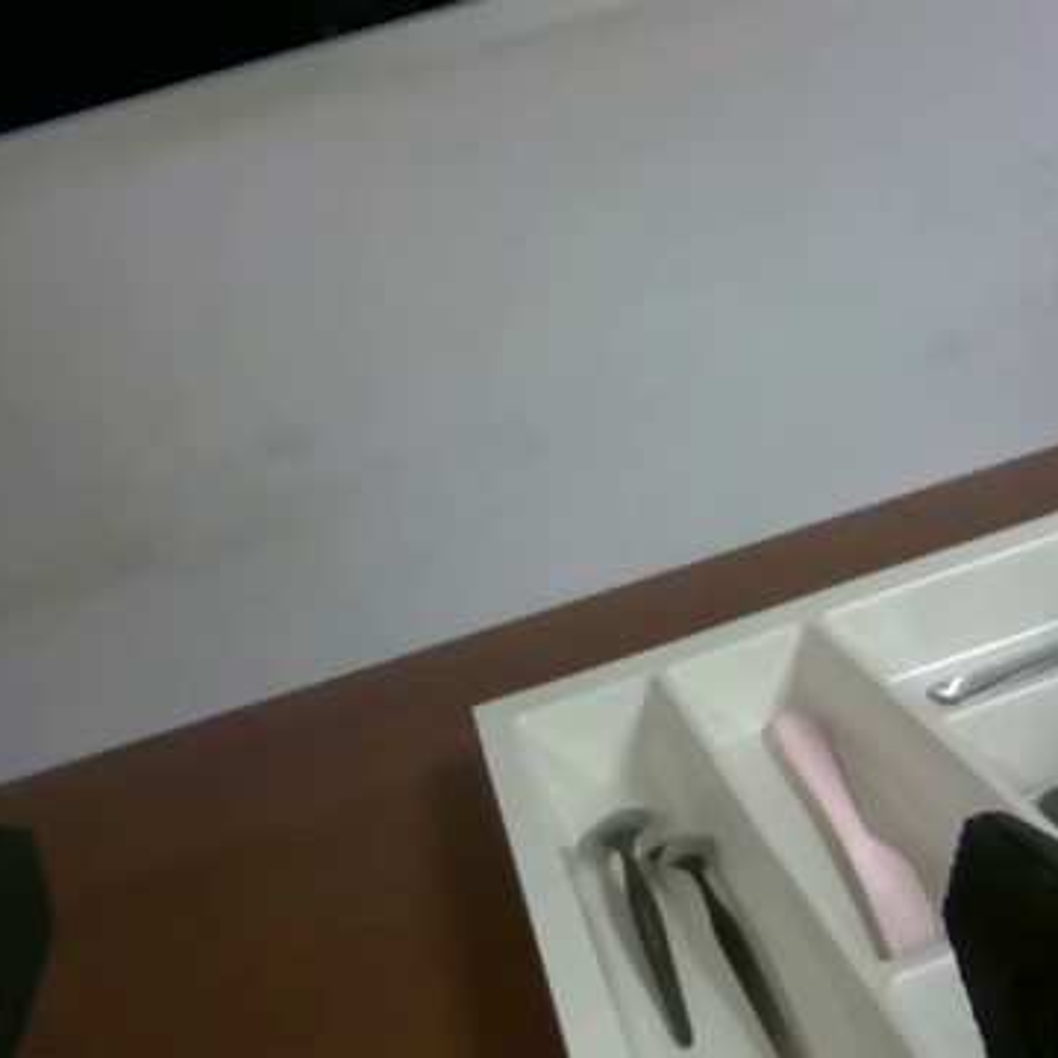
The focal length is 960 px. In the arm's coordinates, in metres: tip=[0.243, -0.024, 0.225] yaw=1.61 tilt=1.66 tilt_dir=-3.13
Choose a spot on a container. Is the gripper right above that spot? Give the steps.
Container: at (562, 736)
Where the gripper would land: below the picture
Gap right in the picture ≈ -0.021 m
Gap up in the picture ≈ 0.325 m
Picture right, in the arm's axes = (cos(yaw), sin(yaw)) = (cos(1.61), sin(1.61)) = (-0.039, 0.999)
Picture up, in the arm's axes = (-sin(yaw), cos(yaw)) = (-0.999, -0.039)
Move = gap right × picture right + gap up × picture up = -0.021 × (-0.039, 0.999) + 0.325 × (-0.999, -0.039) = (-0.324, -0.034) m
Goal = tip + move = (0.243, -0.024) + (-0.324, -0.034) = (-0.081, -0.058) m
Distance to move = √((-0.324)² + (-0.034)²) = 0.326 m
Lined up (within 0.02 m)? 0.326 ≥ 0.02, so no
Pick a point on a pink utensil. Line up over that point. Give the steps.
Pink utensil: at (856, 824)
Where the gripper would land: below the picture
Gap right in the picture ≈ 0.095 m
Gap up in the picture ≈ 0.253 m
Picture right, in the arm's axes = (cos(yaw), sin(yaw)) = (cos(1.61), sin(1.61)) = (-0.039, 0.999)
Picture up, in the arm's axes = (-sin(yaw), cos(yaw)) = (-0.999, -0.039)
Move = gap right × picture right + gap up × picture up = 0.095 × (-0.039, 0.999) + 0.253 × (-0.999, -0.039) = (-0.256, 0.085) m
Goal = tip + move = (0.243, -0.024) + (-0.256, 0.085) = (-0.013, 0.061) m
Distance to move = √((-0.256)² + 0.085²) = 0.270 m
Lined up before the move (within 0.02 m)? 0.270 ≥ 0.02, so no
